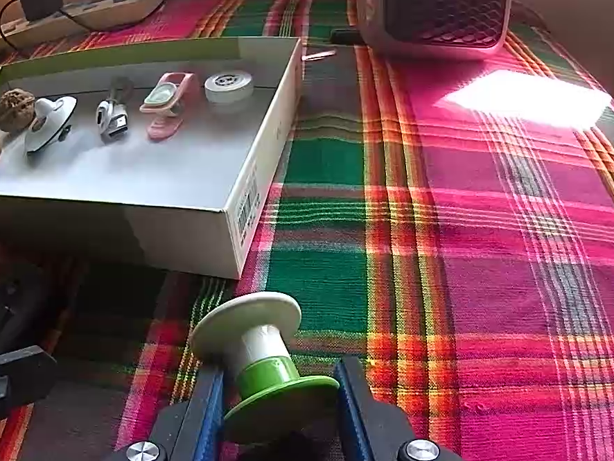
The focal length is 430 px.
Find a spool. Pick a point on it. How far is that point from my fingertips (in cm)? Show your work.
Where the fingertips would meet: pixel (279, 380), depth ≈ 12.9 cm
Spool: pixel (246, 331), depth ≈ 11.3 cm
Forward = object depth - fingertip depth = 11.3 - 12.9 = -1.6 cm
Right of the fingertips ≈ -0.9 cm
Down from the fingertips ≈ -1.8 cm
Distance = sqrt(forward^2 + right^2 + down^2) = sqrt((-1.6)^2 + (-0.9)^2 + (-1.8)^2) = 2.6 cm
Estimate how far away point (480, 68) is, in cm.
27.0
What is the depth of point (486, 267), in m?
0.154
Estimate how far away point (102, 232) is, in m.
0.151
